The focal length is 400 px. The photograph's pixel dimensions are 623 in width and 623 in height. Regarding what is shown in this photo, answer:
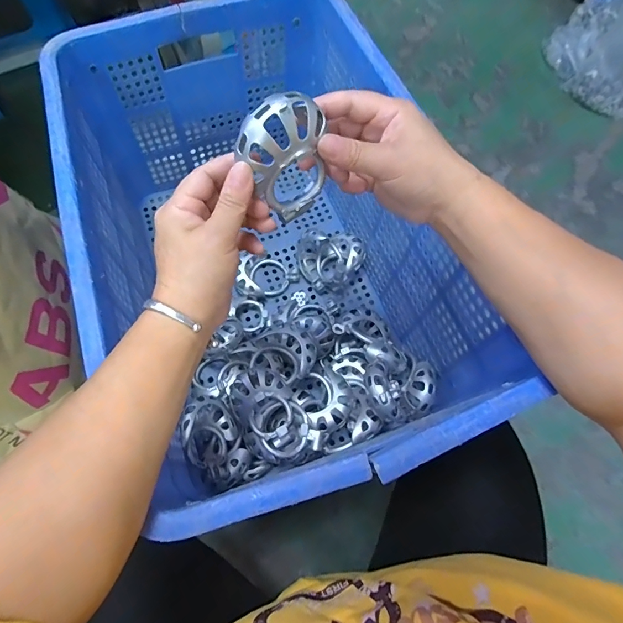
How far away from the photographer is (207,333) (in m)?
0.261

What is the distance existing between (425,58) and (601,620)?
148.1cm

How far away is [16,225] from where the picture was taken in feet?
1.366

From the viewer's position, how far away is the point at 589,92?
1.188 m

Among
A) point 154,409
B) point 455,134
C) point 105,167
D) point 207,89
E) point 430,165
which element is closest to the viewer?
point 154,409

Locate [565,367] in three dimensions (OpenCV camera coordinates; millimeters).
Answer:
(162, 35, 274)

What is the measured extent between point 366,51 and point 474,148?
0.831m

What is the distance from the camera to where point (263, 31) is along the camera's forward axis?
50.2 cm

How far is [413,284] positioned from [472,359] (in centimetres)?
11.8

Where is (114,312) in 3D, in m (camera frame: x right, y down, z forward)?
(-0.175, 0.000, 0.338)

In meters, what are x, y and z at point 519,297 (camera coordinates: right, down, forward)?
(0.139, -0.010, 0.283)

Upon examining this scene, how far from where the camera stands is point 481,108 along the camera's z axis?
1233 millimetres

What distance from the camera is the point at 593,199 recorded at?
3.537 ft

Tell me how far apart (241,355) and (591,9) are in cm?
152.6

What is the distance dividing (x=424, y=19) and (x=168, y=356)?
161.9 centimetres

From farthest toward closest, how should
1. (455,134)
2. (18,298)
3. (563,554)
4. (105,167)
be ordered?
(455,134) > (563,554) > (105,167) > (18,298)

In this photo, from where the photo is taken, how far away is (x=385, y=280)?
58.6 cm

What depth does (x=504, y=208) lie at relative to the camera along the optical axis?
0.912ft

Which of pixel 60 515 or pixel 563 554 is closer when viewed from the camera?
pixel 60 515

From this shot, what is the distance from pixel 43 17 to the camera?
0.988 meters

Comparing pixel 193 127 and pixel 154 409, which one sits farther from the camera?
pixel 193 127

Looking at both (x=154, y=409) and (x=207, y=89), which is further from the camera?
(x=207, y=89)

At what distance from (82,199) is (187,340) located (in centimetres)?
20.9
